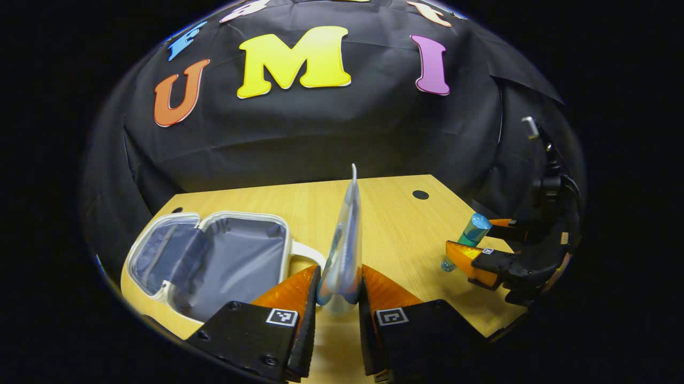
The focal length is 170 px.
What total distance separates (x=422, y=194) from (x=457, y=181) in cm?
27.2

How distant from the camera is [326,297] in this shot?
0.316ft

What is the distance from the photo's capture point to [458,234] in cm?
34.3

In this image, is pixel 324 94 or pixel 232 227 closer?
pixel 232 227

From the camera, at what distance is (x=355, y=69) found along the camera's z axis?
0.369m

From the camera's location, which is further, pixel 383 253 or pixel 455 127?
pixel 455 127

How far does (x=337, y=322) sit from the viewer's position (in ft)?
0.620

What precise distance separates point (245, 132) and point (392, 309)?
572 mm

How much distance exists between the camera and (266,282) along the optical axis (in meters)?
0.239

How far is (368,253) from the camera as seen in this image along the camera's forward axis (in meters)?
0.317

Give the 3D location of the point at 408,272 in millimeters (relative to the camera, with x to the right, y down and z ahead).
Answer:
(125, 162, 270)

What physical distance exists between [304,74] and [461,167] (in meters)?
0.696

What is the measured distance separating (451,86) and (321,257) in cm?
71.5

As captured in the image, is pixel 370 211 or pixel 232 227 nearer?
pixel 232 227

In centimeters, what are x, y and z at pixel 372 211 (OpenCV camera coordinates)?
(8.2, 4.8, 43.8)

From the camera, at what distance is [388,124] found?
48.8 cm

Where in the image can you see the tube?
(346, 240)

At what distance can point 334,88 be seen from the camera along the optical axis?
40.4 centimetres
